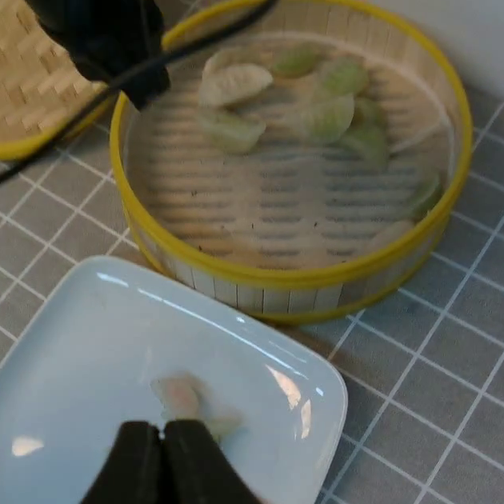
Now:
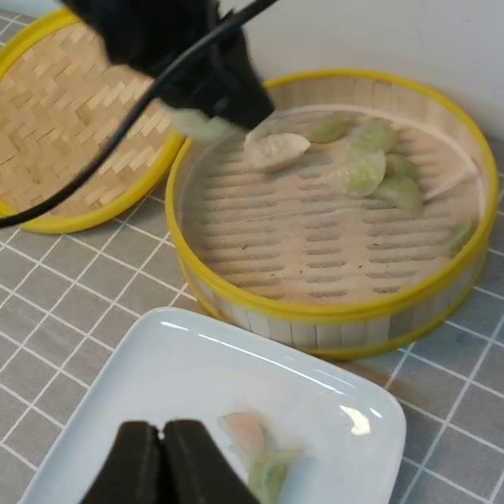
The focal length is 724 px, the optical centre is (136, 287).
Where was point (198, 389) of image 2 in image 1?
[133, 348]
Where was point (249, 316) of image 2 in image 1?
[193, 273]
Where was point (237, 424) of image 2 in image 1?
[172, 390]
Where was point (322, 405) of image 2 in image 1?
[264, 375]
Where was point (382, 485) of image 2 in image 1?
[319, 465]
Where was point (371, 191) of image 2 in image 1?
[335, 139]
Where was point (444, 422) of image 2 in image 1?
[387, 398]
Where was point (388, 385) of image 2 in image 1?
[332, 355]
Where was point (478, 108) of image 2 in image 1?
[457, 51]
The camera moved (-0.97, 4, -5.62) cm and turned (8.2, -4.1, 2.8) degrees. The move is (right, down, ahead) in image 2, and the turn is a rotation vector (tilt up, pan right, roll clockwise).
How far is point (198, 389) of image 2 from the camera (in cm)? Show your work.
Same point in image 1: (133, 348)
Lens distortion: small
Without the rotation = (133, 348) rotated by (-8.2, 4.1, -2.8) degrees = (191, 453)
Shift in y = 453 - 389 = 64 px
Pixels from centre = 453 - 287 = 166 px
Depth = (focal length * move down - pixels from centre * move ahead) / shift = (724 * 4 - 166 * (-5.62)) / 64 = (2896 - (-932.92)) / 64 = 3828.92 / 64 = 59.8 cm
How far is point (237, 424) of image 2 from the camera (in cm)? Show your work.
Same point in image 1: (172, 390)
Lens distortion: small
Without the rotation = (172, 390) rotated by (-8.2, 4.1, -2.8) degrees = (234, 496)
Shift in y = 496 - 424 = 72 px
Pixels from centre = 496 - 287 = 209 px
Depth = (focal length * move down - pixels from centre * move ahead) / shift = (724 * 4 - 209 * (-5.62)) / 72 = (2896 - (-1174.58)) / 72 = 4070.58 / 72 = 56.5 cm
